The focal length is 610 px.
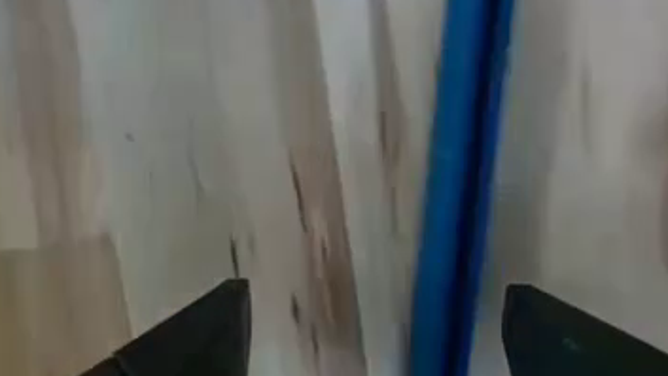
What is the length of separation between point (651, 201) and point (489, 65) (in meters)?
0.032

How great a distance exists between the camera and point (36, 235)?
0.094 meters

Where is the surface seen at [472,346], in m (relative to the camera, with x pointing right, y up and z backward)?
(0.022, -0.025, -0.096)

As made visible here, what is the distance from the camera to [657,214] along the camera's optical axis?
9.1 centimetres

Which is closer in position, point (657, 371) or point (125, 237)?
point (657, 371)

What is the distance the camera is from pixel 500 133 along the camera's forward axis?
0.092 metres

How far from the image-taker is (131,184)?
0.093 meters

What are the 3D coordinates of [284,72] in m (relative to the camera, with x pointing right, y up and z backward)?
(-0.007, 0.017, -0.090)

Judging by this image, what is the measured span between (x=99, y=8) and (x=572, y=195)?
0.245ft

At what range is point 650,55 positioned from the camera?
0.089 meters

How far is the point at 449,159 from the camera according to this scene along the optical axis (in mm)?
90

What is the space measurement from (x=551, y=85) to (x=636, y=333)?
4.0cm

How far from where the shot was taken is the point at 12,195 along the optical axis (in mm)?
93

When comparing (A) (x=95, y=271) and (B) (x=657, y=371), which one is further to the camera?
(A) (x=95, y=271)

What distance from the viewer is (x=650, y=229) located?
9.2 cm

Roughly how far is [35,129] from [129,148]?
0.015m

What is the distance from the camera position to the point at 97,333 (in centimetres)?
9.6

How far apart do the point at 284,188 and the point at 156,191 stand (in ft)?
0.064

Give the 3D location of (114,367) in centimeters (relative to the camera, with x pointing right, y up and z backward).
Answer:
(-2.6, -2.1, -7.1)

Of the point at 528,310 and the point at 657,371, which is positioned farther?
the point at 528,310

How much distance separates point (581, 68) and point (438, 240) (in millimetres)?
32
